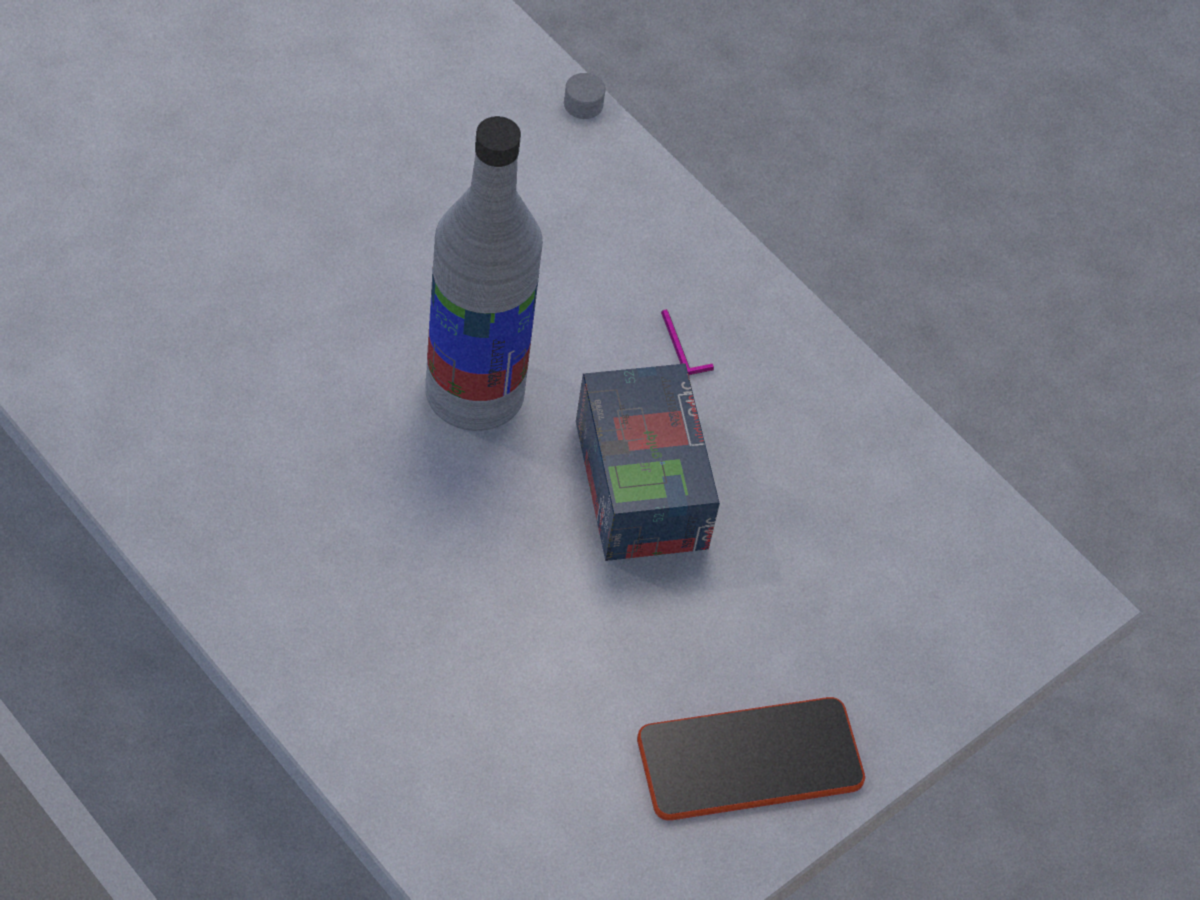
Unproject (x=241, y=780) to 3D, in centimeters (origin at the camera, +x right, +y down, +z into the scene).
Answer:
(-36.1, 33.3, 266.8)

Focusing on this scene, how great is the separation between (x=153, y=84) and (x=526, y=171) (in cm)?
31.2

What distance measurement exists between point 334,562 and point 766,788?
0.353 m

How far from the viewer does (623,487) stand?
1901mm

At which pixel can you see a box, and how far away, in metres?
(646, 462), 1.915 metres

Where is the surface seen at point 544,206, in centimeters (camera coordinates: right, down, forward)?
(-4.4, -19.5, 211.9)

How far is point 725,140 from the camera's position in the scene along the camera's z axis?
318.9 cm

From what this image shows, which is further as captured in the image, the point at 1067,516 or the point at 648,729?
the point at 1067,516

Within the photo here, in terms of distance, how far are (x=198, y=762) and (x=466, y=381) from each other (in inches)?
34.42

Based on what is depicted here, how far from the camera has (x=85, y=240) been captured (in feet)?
6.757

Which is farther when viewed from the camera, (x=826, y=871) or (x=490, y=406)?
(x=826, y=871)

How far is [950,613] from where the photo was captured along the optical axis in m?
1.945

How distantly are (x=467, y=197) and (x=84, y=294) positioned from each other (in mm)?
375

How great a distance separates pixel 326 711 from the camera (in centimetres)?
185.4

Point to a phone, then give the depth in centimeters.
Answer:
(750,758), 185.5 centimeters

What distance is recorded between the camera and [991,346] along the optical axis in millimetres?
3055

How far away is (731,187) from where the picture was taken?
124.01 inches

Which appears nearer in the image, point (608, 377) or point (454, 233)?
point (454, 233)

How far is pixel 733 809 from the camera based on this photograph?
1.837 meters
